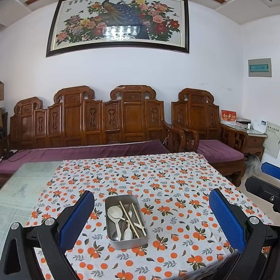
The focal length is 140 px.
Input: Point (x=206, y=134) — depth? Give it in centimeters. No need to be exact. Spell it out.
Output: One hundred seventy-three centimetres
Input: The orange-print tablecloth located at (x=175, y=178) is how far from the camera? Give it in centimeters. No need to be exact. Spell it out.
Output: Seventy-two centimetres
Input: Estimate the extra distance from the camera to point (x=99, y=86) compared with point (x=177, y=139). Give it in centimeters. No need to be exact. Spell it out.
Output: Thirty-four centimetres
Input: How distant is point (x=177, y=139) from the orange-print tablecloth located at (x=175, y=178)? Give it in centimeters. No need to be exact. Spell it out.
Output: Fifty-six centimetres
Input: Of the two, point (x=135, y=266) and point (x=140, y=191), which one is farther back?
Output: Point (x=140, y=191)
